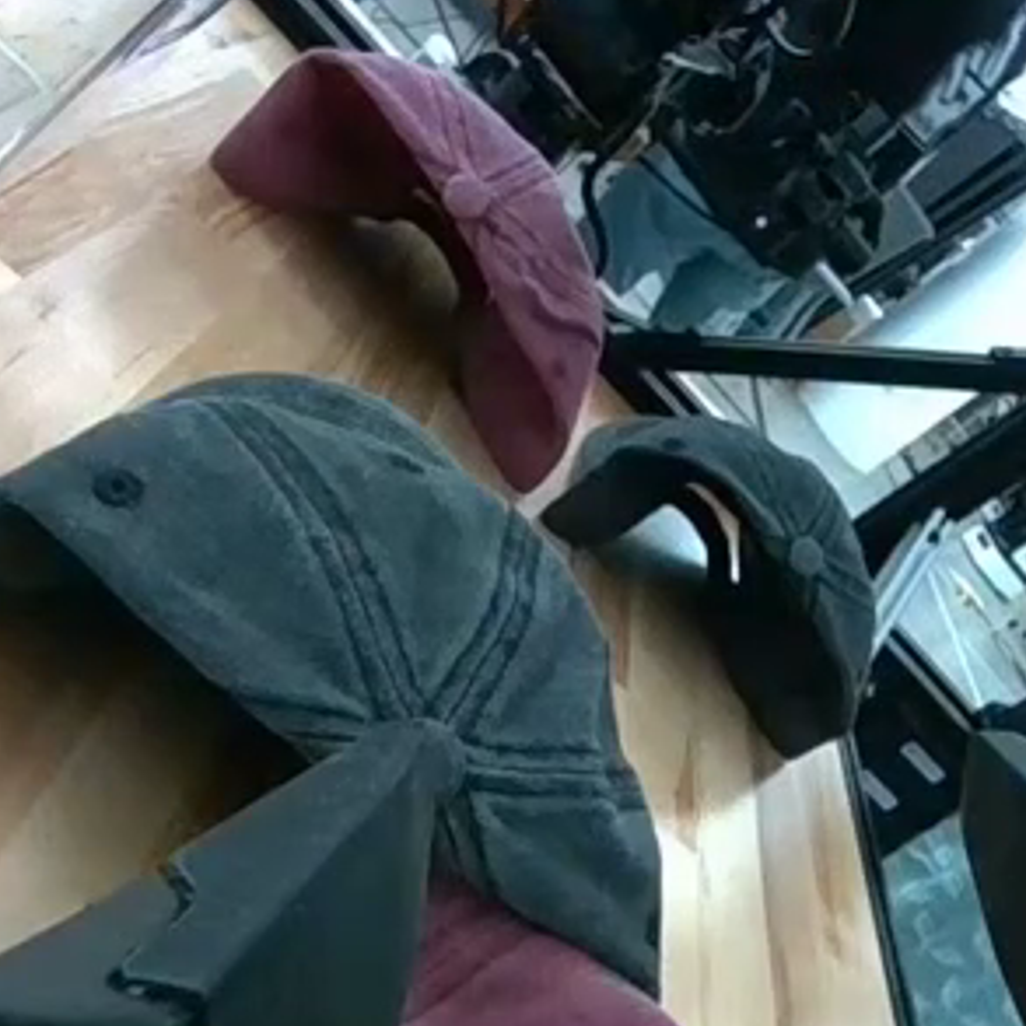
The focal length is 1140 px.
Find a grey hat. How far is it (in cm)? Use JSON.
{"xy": [793, 600], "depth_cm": 51.7}
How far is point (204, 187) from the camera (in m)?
0.447
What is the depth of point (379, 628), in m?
0.215
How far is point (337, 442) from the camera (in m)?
0.237
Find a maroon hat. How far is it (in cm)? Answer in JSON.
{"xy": [372, 141], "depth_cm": 46.3}
